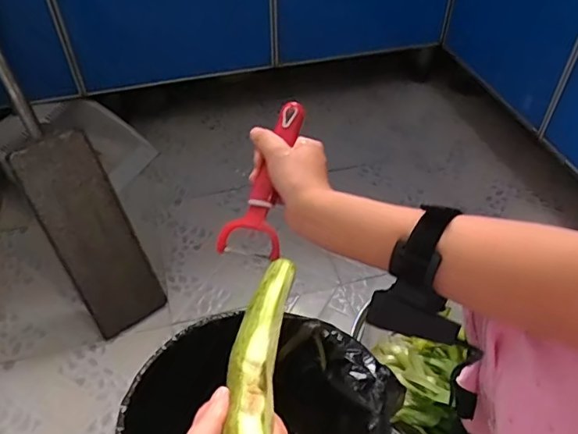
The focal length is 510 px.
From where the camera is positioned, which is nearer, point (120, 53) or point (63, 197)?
point (63, 197)

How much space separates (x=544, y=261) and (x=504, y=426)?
0.141 m

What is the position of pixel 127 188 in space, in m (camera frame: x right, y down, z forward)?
(-0.345, -0.061, 1.082)

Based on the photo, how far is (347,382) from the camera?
19.36 inches

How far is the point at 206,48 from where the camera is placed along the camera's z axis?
5.225ft

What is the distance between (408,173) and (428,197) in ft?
0.266

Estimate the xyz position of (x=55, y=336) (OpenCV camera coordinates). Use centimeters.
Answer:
(-37.8, 19.4, 81.9)

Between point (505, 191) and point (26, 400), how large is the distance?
897mm

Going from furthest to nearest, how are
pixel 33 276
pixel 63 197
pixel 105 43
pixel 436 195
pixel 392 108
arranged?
1. pixel 105 43
2. pixel 392 108
3. pixel 436 195
4. pixel 33 276
5. pixel 63 197

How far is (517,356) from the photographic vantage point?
364 millimetres

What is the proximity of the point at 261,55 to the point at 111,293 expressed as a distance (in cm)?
98.6

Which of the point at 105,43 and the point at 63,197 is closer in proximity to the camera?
the point at 63,197

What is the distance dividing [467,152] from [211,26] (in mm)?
851

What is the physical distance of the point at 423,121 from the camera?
1236mm

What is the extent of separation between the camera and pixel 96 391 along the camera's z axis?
75.1cm

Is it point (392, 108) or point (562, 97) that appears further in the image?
point (392, 108)

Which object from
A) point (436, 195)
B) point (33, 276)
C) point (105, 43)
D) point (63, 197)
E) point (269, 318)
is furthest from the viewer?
point (105, 43)

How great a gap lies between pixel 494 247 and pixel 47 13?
0.949 meters

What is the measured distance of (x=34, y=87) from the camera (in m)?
1.010

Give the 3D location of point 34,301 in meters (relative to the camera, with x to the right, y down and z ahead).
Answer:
(-0.431, 0.144, 0.856)

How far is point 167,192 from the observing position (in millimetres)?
1063

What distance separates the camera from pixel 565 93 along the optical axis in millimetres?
890

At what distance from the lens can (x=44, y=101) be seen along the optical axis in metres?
1.018
